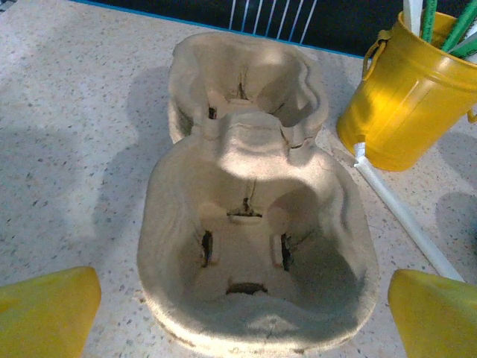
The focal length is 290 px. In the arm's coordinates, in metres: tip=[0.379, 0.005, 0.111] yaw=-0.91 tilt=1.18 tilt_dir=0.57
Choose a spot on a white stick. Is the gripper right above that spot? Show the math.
White stick: at (406, 220)
Spot straight below the gripper: (229, 306)
Offset right in the picture ≈ 0.163 m
Offset up in the picture ≈ 0.099 m
Picture right, in the arm's axes = (cos(yaw), sin(yaw)) = (cos(-0.91), sin(-0.91)) = (0.614, -0.790)
Picture up, in the arm's axes = (-sin(yaw), cos(yaw)) = (0.790, 0.614)
Move = offset right · picture right + offset up · picture up = 0.163 · (0.614, -0.790) + 0.099 · (0.790, 0.614) = (0.178, -0.068) m
Goal = tip + move = (0.379, 0.005) + (0.178, -0.068) = (0.557, -0.063) m
Distance to move = √(0.178² + (-0.068)²) = 0.191 m
Lined up (within 0.02 m)? 0.191 ≥ 0.02, so no
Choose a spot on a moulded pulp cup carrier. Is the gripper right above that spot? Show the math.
Moulded pulp cup carrier: at (253, 216)
Spot straight below the gripper: (229, 306)
Offset right in the picture ≈ 0.018 m
Offset up in the picture ≈ 0.063 m
Picture right, in the arm's axes = (cos(yaw), sin(yaw)) = (cos(-0.91), sin(-0.91)) = (0.614, -0.790)
Picture up, in the arm's axes = (-sin(yaw), cos(yaw)) = (0.790, 0.614)
Move = offset right · picture right + offset up · picture up = 0.018 · (0.614, -0.790) + 0.063 · (0.790, 0.614) = (0.061, 0.024) m
Goal = tip + move = (0.379, 0.005) + (0.061, 0.024) = (0.440, 0.029) m
Distance to move = √(0.061² + 0.024²) = 0.066 m
Lined up (within 0.02 m)? 0.066 ≥ 0.02, so no
